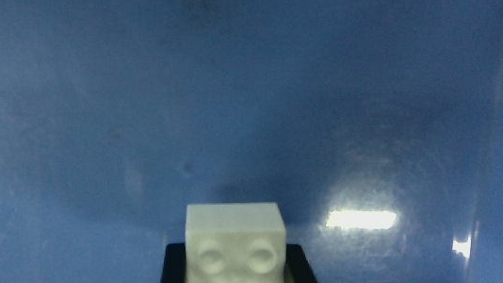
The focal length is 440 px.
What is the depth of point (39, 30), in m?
0.158
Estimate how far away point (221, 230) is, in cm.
13.9
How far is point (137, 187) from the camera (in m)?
0.166
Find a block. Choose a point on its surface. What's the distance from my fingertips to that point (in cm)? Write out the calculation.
Where the fingertips would meet: pixel (237, 267), depth ≈ 16.0 cm
Block: pixel (234, 241), depth ≈ 13.9 cm
Forward = object depth - fingertip depth = 13.9 - 16.0 = -2.1 cm
Right of the fingertips ≈ -0.3 cm
Down from the fingertips ≈ -1.6 cm
Distance = √(forward² + right² + down²) = √((-2.1)² + (-0.3)² + (-1.6)²) = 2.7 cm
